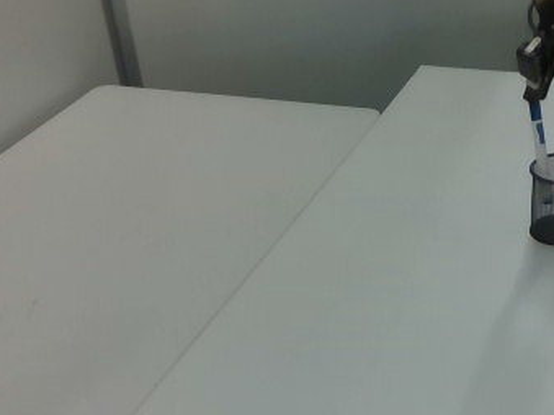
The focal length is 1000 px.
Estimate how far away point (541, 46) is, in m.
1.250
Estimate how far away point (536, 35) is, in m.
1.236
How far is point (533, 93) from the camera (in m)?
1.308
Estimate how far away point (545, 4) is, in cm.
120.9
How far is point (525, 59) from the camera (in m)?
1.240
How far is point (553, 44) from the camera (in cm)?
124.8
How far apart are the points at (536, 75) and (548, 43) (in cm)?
4.6
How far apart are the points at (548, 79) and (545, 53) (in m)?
0.064
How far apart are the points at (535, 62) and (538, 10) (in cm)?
6.2
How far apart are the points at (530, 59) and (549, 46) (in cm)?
3.7
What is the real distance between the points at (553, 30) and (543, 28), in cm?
1.2
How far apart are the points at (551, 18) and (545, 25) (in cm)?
1.3
